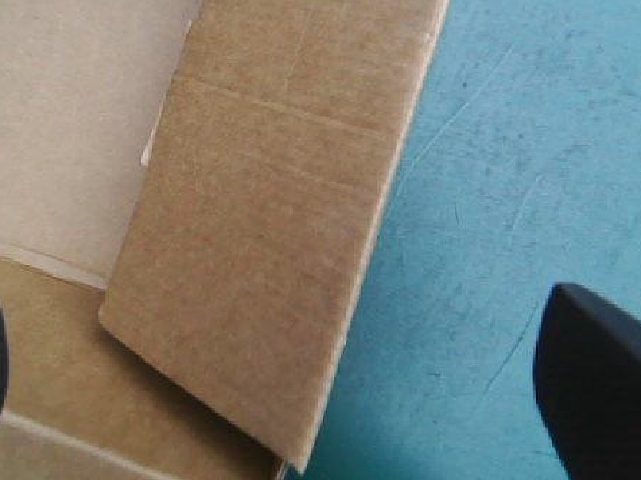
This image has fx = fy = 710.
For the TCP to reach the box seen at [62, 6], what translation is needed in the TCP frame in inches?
3.6 in left, 0.8 in up, 8.7 in forward
